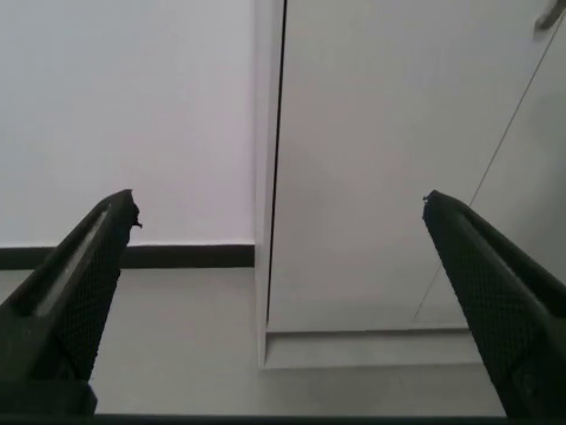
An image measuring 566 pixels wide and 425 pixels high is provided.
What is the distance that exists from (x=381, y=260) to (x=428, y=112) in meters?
0.199

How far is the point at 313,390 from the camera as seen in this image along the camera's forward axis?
2.099 feet

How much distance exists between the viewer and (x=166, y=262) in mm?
775

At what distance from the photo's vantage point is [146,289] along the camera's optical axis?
0.744m

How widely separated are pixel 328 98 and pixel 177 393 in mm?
519

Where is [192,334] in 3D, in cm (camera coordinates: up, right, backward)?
(-22.1, -16.5, -68.8)

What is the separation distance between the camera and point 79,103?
1.862 feet

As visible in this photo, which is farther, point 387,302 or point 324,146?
point 387,302

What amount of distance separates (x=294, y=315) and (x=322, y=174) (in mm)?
248

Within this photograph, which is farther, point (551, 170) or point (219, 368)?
point (219, 368)

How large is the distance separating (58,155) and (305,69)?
486mm

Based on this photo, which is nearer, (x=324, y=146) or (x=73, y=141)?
(x=324, y=146)

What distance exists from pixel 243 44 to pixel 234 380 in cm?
52.6

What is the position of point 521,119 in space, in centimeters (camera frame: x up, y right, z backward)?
(8.9, 22.7, -38.9)

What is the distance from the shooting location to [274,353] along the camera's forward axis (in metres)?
0.664

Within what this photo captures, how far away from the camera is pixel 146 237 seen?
2.422ft

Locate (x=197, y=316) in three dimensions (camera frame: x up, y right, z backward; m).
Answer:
(-0.196, -0.162, -0.714)

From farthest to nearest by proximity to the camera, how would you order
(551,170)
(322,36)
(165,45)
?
(165,45) > (551,170) > (322,36)

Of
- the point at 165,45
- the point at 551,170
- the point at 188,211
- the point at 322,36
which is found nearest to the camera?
the point at 322,36

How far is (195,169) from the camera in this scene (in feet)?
2.160

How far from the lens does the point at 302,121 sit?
0.357 m

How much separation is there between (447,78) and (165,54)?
38.1 cm

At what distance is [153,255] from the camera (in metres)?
0.760
